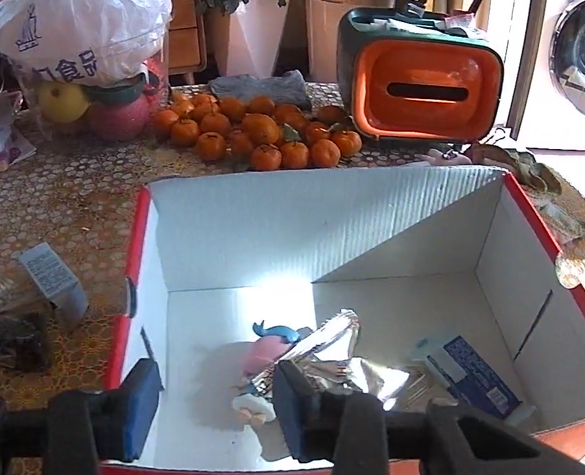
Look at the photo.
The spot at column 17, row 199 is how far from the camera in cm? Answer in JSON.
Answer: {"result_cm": 49.5}
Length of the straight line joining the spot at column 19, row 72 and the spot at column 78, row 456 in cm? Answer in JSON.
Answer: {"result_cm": 57.7}
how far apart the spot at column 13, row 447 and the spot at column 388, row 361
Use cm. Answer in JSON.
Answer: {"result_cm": 30.3}
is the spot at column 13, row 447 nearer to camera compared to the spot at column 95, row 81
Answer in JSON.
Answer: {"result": true}
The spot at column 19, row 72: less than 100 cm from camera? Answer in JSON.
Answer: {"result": true}
